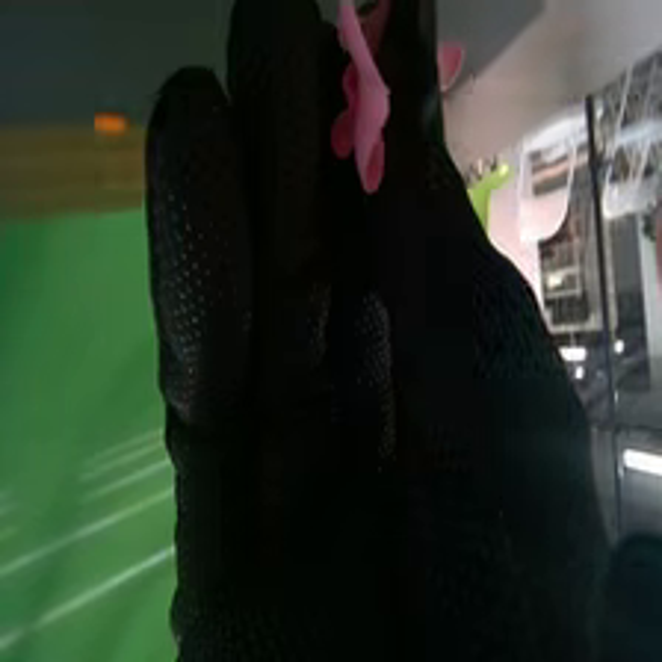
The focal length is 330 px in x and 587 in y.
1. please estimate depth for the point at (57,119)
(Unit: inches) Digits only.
8.2
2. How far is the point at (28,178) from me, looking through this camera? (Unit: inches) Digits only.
9.8
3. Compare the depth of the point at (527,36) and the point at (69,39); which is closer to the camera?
point at (69,39)
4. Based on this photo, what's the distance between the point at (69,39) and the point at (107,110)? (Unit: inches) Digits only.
1.9
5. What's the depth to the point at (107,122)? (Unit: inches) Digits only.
8.8
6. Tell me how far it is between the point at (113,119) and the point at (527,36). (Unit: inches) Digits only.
12.6
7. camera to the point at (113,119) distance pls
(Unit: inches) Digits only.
8.8
